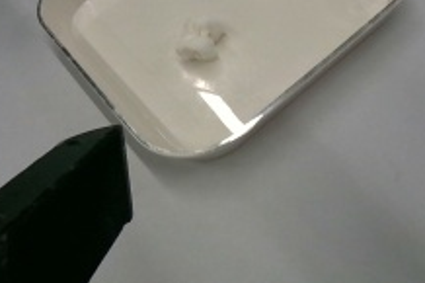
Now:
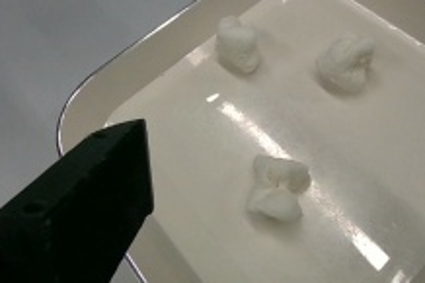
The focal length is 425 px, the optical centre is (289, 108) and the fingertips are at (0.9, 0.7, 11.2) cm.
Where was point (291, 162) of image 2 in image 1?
[210, 20]
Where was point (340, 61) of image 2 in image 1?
out of view
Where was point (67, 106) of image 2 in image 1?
out of view
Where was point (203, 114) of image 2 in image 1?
[153, 0]
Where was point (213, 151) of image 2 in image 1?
[157, 23]
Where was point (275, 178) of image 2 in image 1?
[198, 28]
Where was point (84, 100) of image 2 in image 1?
out of view
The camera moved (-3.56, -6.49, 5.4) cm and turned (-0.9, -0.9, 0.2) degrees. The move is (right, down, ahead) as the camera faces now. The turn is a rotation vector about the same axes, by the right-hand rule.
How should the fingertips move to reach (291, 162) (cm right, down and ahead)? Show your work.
Match in image 1: (210, 20)
Lens distortion: small
Without the rotation = (210, 20) rotated by (0.9, 0.9, -0.2) degrees = (216, 14)
Parallax in y = 14 - 162 = -148 px
Pixels from centre = 14 - 108 = -94 px
Depth = (focal length * move down - pixels from centre * move ahead) / parallax = (425 * (-6.49) - (-94) * 5.4) / (-148) = (-2758.25 - (-507.6)) / (-148) = -2250.65 / (-148) = 15.2 cm
Right of the camera = (x - centre x) * depth / focal length = (291 - 289) * 15.2 / 425 = 0.1 cm
Down from the camera = (y - centre y) * depth / focal length = (162 - 108) * 15.2 / 425 = 1.9 cm
Offset = (right, down, depth) - fingertips = (0.1, 1.9, 15.2) - (0.9, 0.7, 11.2) = (-0.8, 1.2, 4.0) cm
Between the fingers? no
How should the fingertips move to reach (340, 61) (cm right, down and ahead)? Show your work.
Match in image 1: out of view, so can't triangulate
Estimated depth: about 16.4 cm
Right of the camera = (x - centre x) * depth / focal length = (340 - 289) * 16.4 / 425 = 2.0 cm
Down from the camera = (y - centre y) * depth / focal length = (61 - 108) * 16.4 / 425 = -1.8 cm
Offset = (right, down, depth) - fingertips = (2.0, -1.8, 16.4) - (0.9, 0.7, 11.2) = (1.1, -2.5, 5.2) cm
Between the fingers? no
